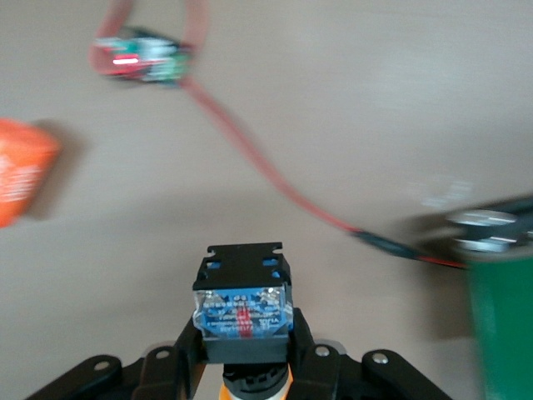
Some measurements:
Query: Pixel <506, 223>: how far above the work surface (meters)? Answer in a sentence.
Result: Pixel <506, 223> is 0.066 m above the work surface.
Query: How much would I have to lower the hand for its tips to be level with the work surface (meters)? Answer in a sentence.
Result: To bring its tips level with the work surface, the hand must descend 0.121 m.
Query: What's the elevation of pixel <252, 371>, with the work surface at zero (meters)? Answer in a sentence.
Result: Measured up from the work surface, pixel <252, 371> is at 0.153 m.
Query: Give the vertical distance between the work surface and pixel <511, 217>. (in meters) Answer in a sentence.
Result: Pixel <511, 217> is 0.062 m above the work surface.
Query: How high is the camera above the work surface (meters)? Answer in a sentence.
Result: The lens's height over the work surface is 0.271 m.
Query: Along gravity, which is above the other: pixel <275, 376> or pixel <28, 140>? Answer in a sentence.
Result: Of pixel <275, 376> and pixel <28, 140>, pixel <275, 376> is higher.
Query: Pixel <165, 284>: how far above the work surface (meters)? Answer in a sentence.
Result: Relative to the work surface, the height of pixel <165, 284> is 0.000 m.
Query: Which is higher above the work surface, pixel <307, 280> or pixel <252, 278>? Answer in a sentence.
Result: Of pixel <307, 280> and pixel <252, 278>, pixel <252, 278> is higher.
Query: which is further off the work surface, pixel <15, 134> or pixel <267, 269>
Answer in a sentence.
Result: The one that's higher is pixel <267, 269>.
